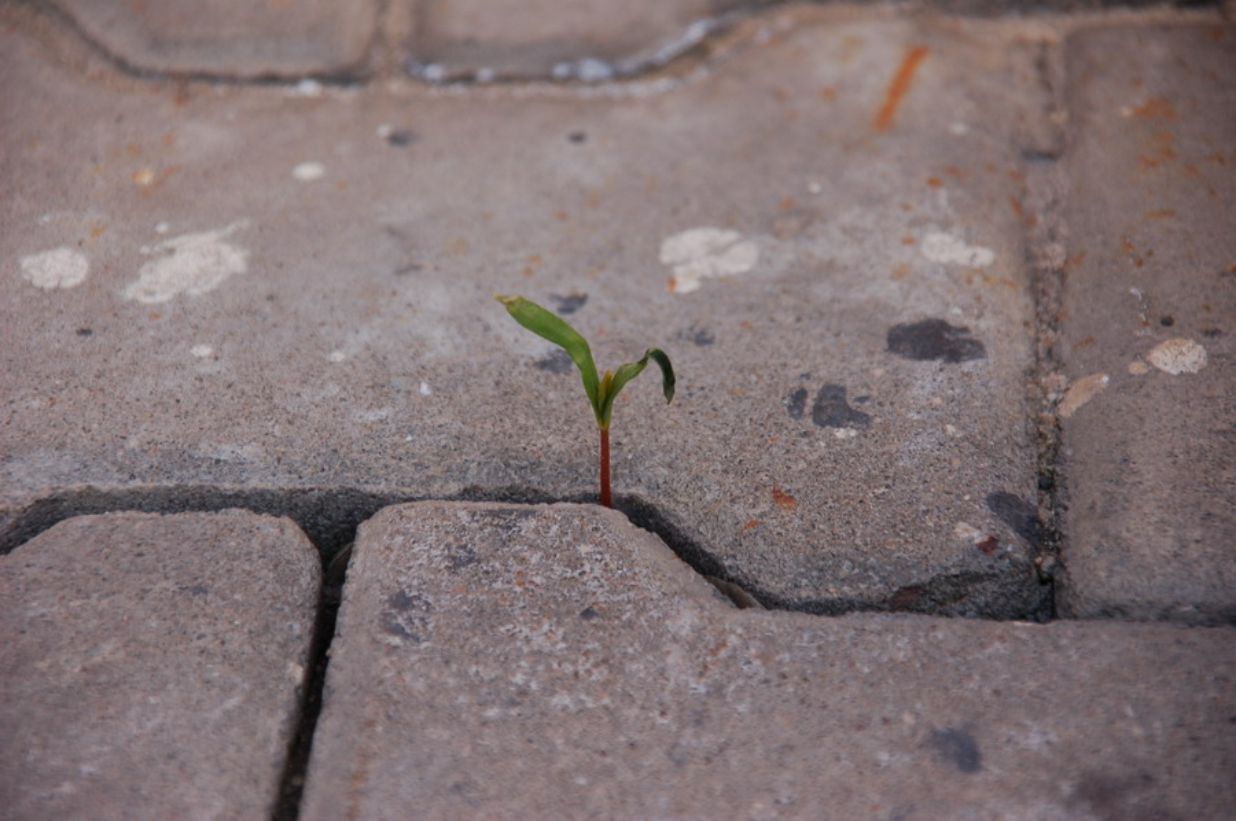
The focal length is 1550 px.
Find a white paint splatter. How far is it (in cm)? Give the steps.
Position in the image: (188, 265)
Opposite edges: (124, 293), (247, 224)
Size in pixels = sqrt((247 - 124)^2 + (293 - 224)^2) = 141 px
True size ≈ 2.7 cm
Distance from the camera = focal length * true size / size in pixels = 1550 * 2.7 / 141 = 29.7 cm
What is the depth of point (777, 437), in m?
0.264
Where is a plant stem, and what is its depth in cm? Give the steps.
Position in the image: (606, 470)
Opposite edges: (604, 429), (607, 507)
Size in pixels = sqrt((607 - 604)^2 + (507 - 429)^2) = 78 px
True size ≈ 1.3 cm
Distance from the camera = focal length * true size / size in pixels = 1550 * 1.3 / 78 = 25.8 cm
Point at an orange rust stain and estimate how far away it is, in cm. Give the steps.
Position in the image: (900, 87)
Opposite edges: (878, 129), (920, 45)
Size in pixels = sqrt((920 - 878)^2 + (129 - 45)^2) = 94 px
True size ≈ 2.1 cm
Distance from the camera = focal length * true size / size in pixels = 1550 * 2.1 / 94 = 34.6 cm
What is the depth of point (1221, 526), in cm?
24.2
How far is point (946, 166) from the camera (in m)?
0.317
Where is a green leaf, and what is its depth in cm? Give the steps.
Position in the image: (558, 338)
Opposite edges: (501, 294), (600, 423)
Size in pixels = sqrt((600 - 501)^2 + (423 - 294)^2) = 163 px
True size ≈ 2.4 cm
Distance from the camera = focal length * true size / size in pixels = 1550 * 2.4 / 163 = 22.8 cm
